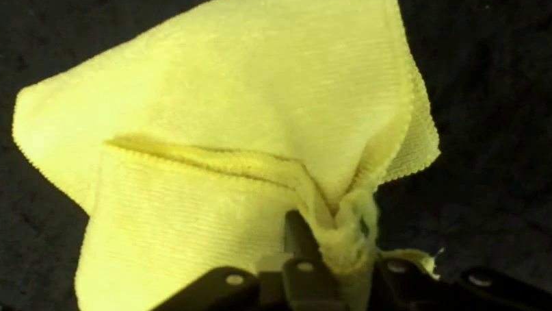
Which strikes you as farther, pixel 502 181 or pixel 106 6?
pixel 502 181

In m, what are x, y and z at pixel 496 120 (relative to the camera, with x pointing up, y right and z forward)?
(0.016, 0.103, 0.247)

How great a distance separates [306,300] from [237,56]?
0.272 feet

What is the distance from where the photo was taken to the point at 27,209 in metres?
0.272

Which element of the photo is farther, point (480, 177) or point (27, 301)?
point (27, 301)

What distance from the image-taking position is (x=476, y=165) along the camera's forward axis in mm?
256

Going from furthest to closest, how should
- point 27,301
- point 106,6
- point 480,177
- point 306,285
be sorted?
1. point 27,301
2. point 480,177
3. point 106,6
4. point 306,285

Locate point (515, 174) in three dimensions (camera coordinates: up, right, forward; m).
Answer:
(-0.010, 0.116, 0.257)

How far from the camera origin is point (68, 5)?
0.761 feet

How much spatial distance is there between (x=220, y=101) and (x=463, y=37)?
5.03 inches

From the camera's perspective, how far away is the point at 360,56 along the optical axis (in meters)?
0.155

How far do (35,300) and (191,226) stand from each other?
18.7 centimetres

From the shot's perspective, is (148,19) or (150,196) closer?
(150,196)

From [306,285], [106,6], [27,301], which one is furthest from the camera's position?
[27,301]

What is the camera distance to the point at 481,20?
0.231m

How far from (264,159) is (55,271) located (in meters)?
0.188

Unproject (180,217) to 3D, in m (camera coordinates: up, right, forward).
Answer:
(-0.021, -0.033, 0.168)

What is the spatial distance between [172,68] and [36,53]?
0.383 ft

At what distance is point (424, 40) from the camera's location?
0.235m

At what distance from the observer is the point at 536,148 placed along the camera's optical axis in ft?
0.826

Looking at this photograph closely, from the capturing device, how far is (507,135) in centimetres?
25.0

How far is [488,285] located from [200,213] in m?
0.088

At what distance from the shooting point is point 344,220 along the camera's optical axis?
152 mm
